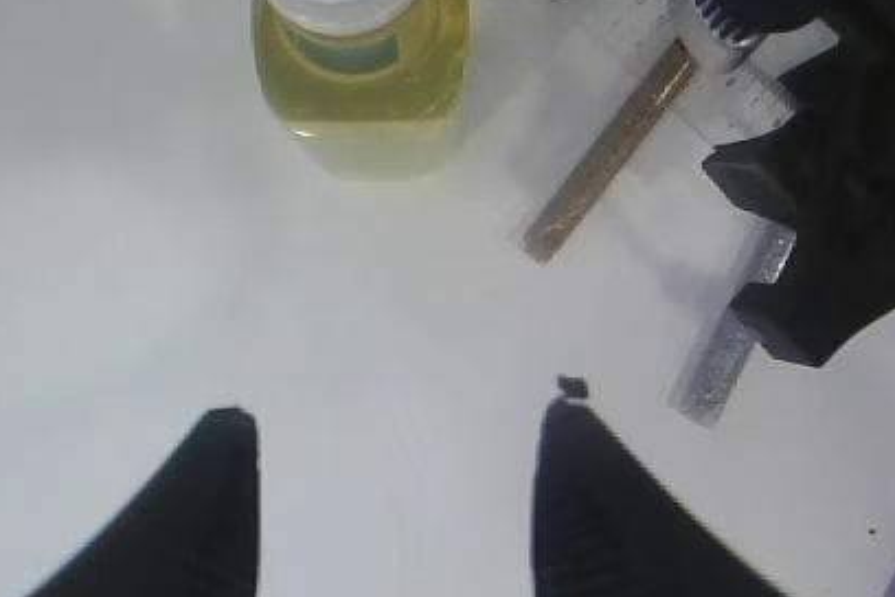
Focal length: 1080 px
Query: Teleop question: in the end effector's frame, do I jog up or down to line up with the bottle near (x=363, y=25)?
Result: up
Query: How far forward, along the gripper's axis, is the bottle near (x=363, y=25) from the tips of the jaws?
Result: 136 mm
